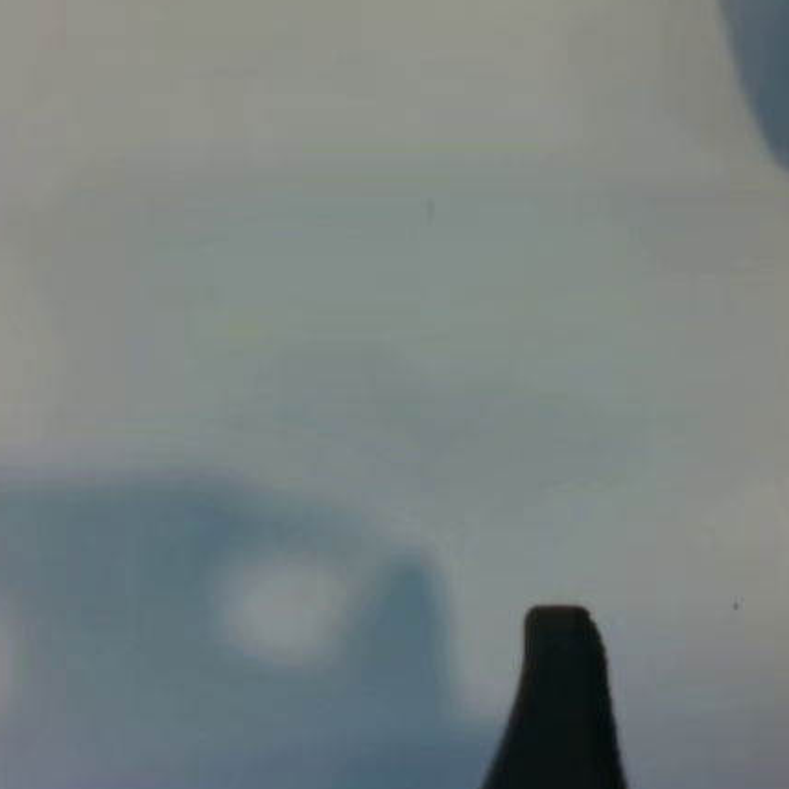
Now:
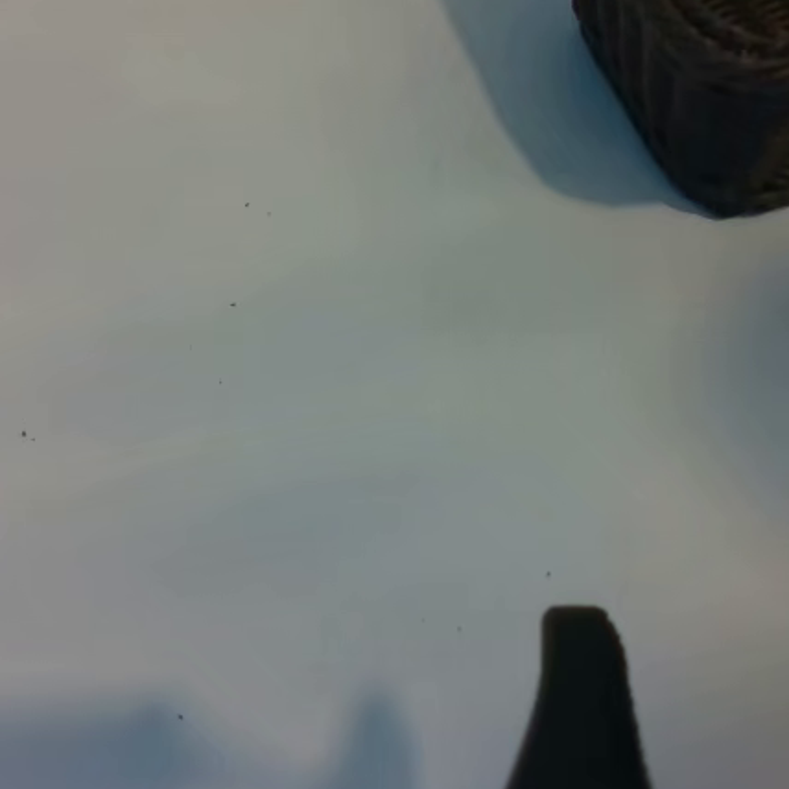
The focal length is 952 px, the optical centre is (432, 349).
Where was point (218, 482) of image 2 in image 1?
[351, 456]
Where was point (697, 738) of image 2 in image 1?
out of view
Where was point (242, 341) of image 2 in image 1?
[400, 325]
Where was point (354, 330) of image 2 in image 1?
[510, 340]
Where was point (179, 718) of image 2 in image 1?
[273, 671]
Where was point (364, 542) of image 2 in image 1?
[476, 551]
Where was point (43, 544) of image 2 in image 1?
[182, 475]
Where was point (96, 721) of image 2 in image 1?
[198, 654]
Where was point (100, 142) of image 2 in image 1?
[306, 96]
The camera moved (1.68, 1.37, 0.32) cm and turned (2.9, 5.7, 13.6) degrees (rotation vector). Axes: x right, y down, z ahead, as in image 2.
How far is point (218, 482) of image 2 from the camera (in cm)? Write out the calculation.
Same point in image 1: (351, 456)
Lens distortion: small
Corrected for the turn = (351, 456) rotated by (-2.9, -5.7, -13.6) degrees = (288, 534)
Parallax in x = 288 - 218 = 70 px
Pixels from centre = 288 - 432 = -144 px
Depth = (focal length * move right - pixels from centre * move ahead) / parallax = (952 * 1.68 - (-144) * 0.32) / 70 = (1599.36 - (-46.08)) / 70 = 1645.44 / 70 = 23.5 cm
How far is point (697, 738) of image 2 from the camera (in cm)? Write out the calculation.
Same point in image 1: out of view, so can't triangulate
Depth: about 20.7 cm
